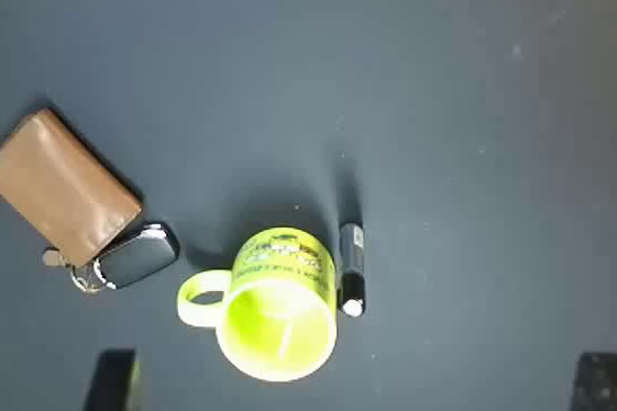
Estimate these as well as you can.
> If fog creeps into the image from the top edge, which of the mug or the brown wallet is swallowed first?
The brown wallet
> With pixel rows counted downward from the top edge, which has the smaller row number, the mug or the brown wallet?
The brown wallet
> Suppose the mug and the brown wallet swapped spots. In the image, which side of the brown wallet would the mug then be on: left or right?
Left
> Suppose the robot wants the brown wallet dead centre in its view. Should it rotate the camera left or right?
Left
